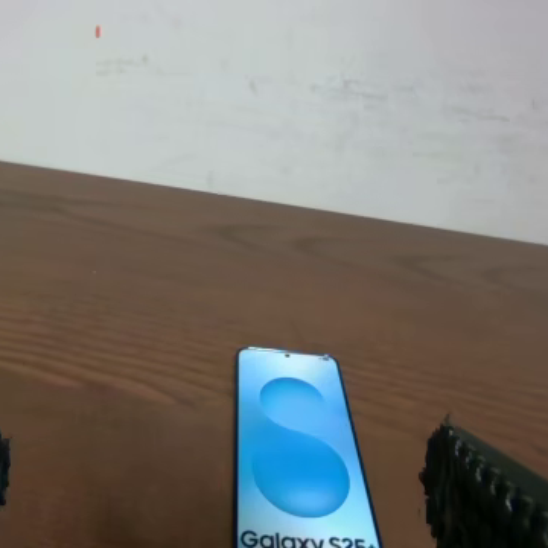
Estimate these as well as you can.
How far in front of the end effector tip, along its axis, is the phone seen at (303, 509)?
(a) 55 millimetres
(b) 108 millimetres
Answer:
b
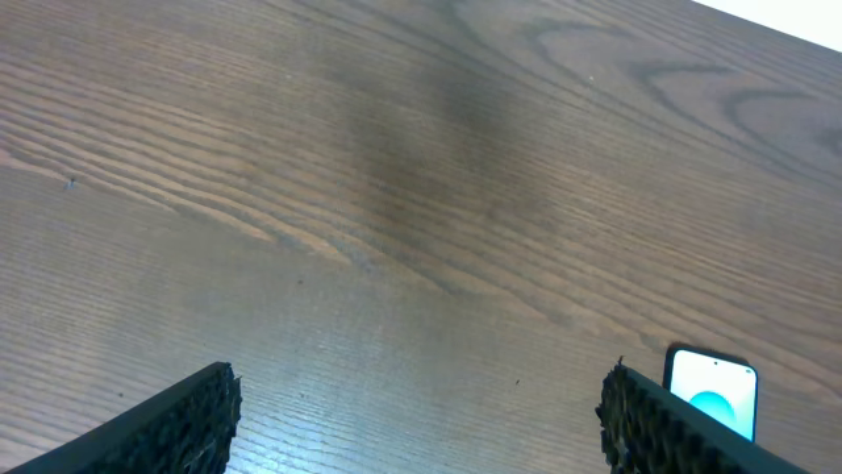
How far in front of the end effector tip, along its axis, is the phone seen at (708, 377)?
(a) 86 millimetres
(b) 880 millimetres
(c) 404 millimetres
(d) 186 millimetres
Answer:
d
